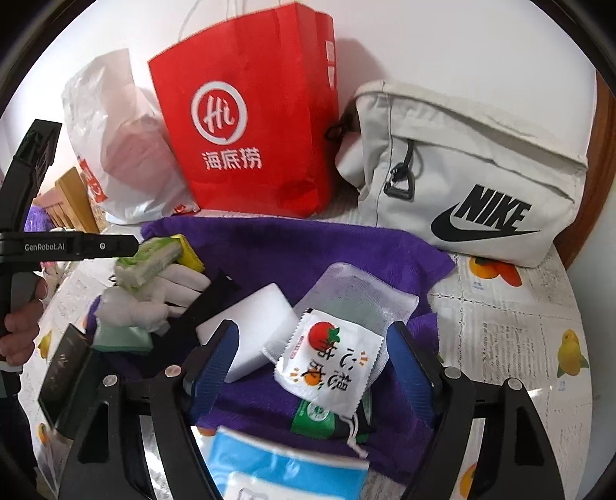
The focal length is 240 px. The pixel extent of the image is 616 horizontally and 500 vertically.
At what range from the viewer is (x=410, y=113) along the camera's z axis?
18.7 centimetres

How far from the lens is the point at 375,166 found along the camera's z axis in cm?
24.5

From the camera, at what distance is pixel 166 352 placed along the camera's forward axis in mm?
170

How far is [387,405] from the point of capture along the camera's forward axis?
5.24 inches

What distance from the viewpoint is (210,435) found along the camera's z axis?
0.144 meters

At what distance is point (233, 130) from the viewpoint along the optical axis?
0.792ft

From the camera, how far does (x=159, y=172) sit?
0.311m

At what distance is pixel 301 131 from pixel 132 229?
1.201ft

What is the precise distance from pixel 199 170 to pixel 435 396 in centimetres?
36.8

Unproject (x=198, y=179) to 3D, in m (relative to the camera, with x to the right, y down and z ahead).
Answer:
(-0.178, -0.128, 0.321)

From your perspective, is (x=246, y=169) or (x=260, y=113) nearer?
(x=260, y=113)

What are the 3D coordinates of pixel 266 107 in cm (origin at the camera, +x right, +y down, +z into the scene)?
(-5.0, -16.5, 21.2)

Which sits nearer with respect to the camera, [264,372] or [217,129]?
[264,372]

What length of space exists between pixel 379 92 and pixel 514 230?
0.210 m

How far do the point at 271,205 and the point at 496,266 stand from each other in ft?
1.021

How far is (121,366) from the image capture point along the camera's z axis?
0.488ft

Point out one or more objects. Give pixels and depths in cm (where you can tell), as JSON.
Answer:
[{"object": "newspaper-print cover", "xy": [512, 339]}, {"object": "white mesh pouch", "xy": [362, 296]}, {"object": "white Nike bag", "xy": [469, 177], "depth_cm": 18.8}, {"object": "blue tissue pack", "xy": [285, 469]}, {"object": "white sponge block", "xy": [250, 323], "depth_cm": 17.4}]

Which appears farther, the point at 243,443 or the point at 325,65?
the point at 325,65
